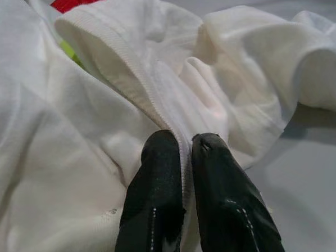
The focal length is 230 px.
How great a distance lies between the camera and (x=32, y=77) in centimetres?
10.2

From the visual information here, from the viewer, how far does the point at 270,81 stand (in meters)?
0.13

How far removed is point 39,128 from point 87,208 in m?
0.04

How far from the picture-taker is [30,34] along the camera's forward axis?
0.11 meters

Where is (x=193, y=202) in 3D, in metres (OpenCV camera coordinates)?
(0.009, 0.029, 0.084)

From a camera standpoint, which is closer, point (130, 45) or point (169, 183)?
point (169, 183)

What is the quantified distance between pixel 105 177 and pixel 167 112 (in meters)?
0.04

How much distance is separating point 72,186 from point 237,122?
93mm

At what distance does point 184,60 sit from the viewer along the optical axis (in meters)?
0.15

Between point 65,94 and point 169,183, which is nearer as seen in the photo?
point 169,183

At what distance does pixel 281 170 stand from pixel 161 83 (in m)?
0.08

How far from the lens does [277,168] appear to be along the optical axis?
121 millimetres

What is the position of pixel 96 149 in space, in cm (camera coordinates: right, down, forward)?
(-3.3, 1.1, 10.3)

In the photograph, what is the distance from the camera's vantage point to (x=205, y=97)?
0.425 ft

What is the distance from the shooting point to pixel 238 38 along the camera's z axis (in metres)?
0.13

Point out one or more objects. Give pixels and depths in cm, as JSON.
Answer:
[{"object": "white T-shirt", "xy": [153, 96], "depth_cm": 10.1}]

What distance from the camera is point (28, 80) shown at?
0.10m

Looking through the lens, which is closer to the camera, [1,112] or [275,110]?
[1,112]
